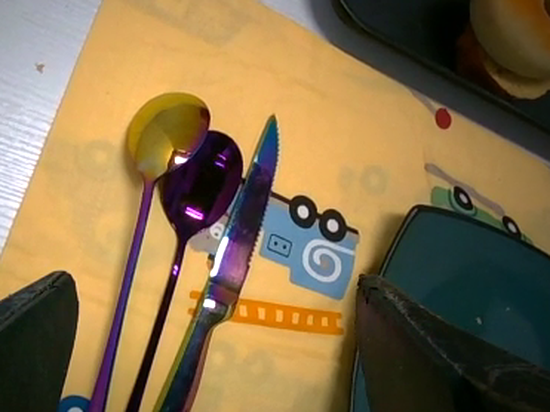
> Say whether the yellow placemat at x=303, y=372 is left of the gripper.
No.
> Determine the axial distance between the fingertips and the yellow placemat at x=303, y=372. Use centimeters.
It's 5.9 cm.
